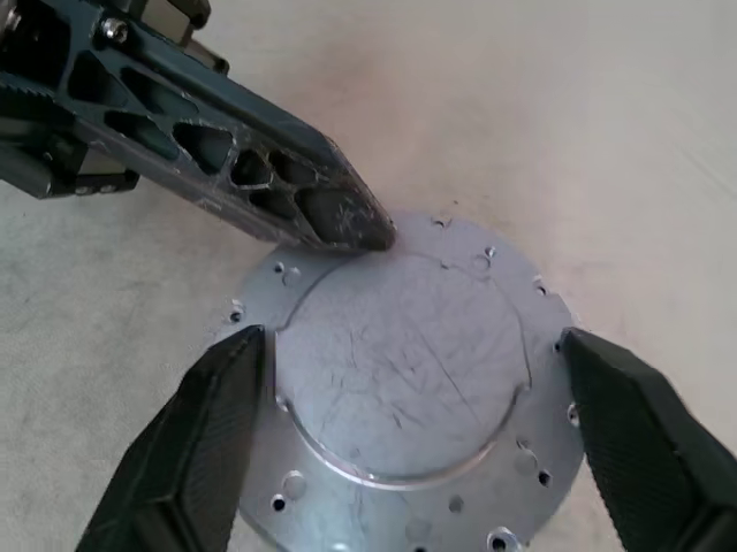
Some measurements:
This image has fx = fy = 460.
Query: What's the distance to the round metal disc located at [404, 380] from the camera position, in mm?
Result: Close to 96 mm.
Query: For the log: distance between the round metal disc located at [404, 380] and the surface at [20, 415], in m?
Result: I'd say 0.107 m.
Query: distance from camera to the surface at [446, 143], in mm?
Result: The depth is 189 mm.
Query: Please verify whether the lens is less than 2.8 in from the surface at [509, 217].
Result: no
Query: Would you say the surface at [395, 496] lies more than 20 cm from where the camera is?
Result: no
